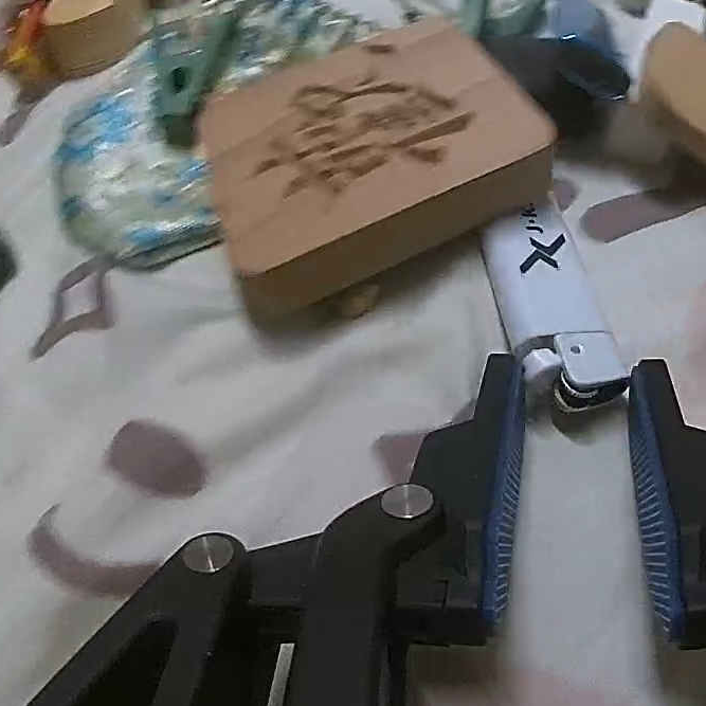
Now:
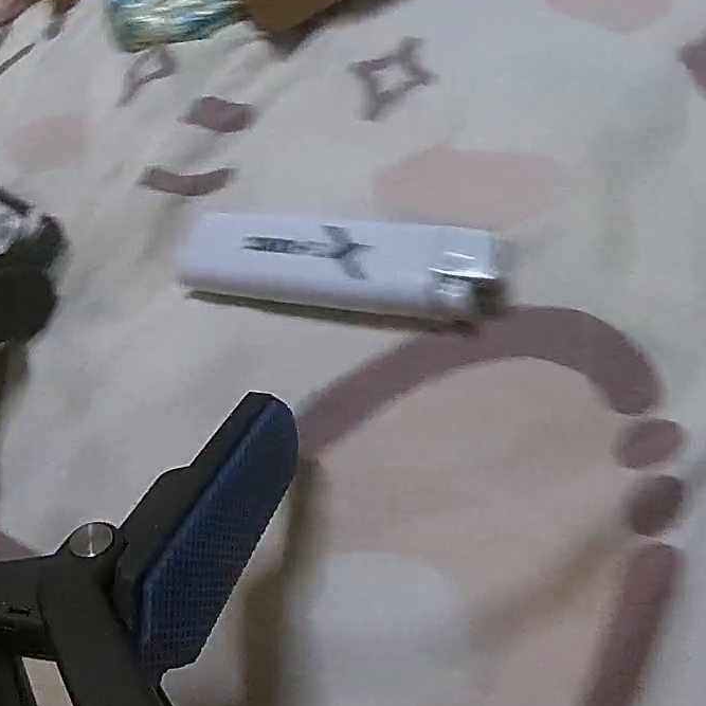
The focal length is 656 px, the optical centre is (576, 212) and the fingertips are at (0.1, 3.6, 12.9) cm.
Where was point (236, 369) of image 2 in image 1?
out of view
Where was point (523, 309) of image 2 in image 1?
out of view
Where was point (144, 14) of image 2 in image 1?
[93, 190]
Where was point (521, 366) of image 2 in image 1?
out of view
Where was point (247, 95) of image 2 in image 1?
[205, 426]
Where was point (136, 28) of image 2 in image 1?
[78, 213]
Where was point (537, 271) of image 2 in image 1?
out of view
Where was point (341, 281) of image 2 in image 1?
out of view
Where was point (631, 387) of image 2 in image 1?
out of view
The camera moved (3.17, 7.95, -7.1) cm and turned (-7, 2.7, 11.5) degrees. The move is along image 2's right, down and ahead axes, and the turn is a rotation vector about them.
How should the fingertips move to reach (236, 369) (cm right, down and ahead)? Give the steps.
Match in image 1: out of view, so can't triangulate
Estimated depth ≈ 12.6 cm
Right of the camera ≈ -7.4 cm
Down from the camera ≈ 3.4 cm
Offset = (right, down, depth) - fingertips = (-7.4, 3.4, 12.6) - (0.1, 3.6, 12.9) = (-7.5, -0.2, -0.3) cm
Between the fingers? no
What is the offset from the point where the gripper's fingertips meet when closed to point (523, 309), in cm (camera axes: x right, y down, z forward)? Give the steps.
Match in image 1: out of view, so can't triangulate
Estimated depth ≈ 13.5 cm
Right of the camera = (x - centre x) * depth / focal length = (523 - 576) * 13.5 / 656 = -1.1 cm
Down from the camera = (y - centre y) * depth / focal length = (309 - 212) * 13.5 / 656 = 2.0 cm
Offset = (right, down, depth) - fingertips = (-1.1, 2.0, 13.5) - (0.1, 3.6, 12.9) = (-1.2, -1.6, 0.6) cm
Between the fingers? maybe
